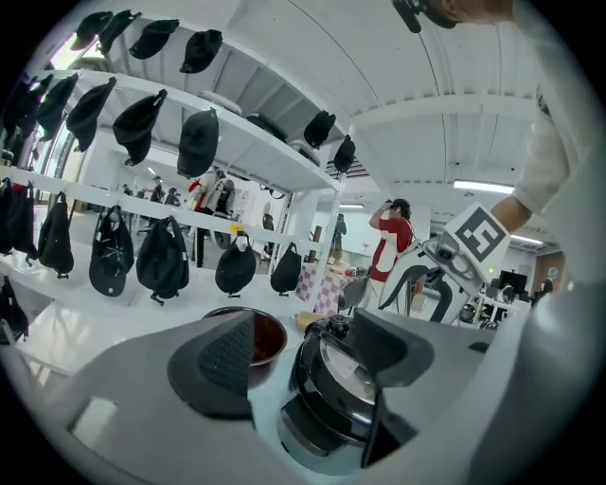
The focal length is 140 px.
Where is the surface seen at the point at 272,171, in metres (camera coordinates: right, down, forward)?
(-0.227, -0.482, 0.924)

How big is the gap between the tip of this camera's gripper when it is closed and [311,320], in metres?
0.617

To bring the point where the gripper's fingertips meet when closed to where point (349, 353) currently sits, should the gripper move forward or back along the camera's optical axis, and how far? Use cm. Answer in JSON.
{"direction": "forward", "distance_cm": 5.2}

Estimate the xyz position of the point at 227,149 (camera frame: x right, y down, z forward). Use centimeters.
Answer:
(-44.7, -53.4, 68.6)

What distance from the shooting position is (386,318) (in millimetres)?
62

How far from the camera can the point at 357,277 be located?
57.26 inches

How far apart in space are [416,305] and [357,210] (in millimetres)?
3347

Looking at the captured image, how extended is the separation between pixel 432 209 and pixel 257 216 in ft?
17.825

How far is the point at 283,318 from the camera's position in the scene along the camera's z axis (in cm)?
62.7

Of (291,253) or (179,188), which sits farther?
(179,188)

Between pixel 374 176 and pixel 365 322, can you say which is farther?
pixel 374 176

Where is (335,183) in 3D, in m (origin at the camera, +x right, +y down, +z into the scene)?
(0.202, -0.381, 0.891)

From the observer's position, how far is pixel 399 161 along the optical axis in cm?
224.4

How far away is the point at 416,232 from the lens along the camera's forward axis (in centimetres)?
348.2

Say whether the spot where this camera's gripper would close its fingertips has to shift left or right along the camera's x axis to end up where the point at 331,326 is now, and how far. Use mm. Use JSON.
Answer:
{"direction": "right", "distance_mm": 35}

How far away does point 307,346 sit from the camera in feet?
0.640

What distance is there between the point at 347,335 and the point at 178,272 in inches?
20.05

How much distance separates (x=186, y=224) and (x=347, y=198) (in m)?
4.791

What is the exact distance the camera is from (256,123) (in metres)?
0.641

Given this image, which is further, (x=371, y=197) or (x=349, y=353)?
(x=371, y=197)

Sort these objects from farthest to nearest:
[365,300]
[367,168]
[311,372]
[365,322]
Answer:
1. [367,168]
2. [365,300]
3. [311,372]
4. [365,322]

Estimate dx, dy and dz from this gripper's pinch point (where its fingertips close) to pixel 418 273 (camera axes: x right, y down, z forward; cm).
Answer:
(15.9, -0.6, 6.5)

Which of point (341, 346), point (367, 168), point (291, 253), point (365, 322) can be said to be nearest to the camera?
point (365, 322)

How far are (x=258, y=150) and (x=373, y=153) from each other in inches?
99.39

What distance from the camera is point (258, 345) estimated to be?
1.269 feet

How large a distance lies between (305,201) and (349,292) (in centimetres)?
101.6

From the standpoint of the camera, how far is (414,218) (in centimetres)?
355.1
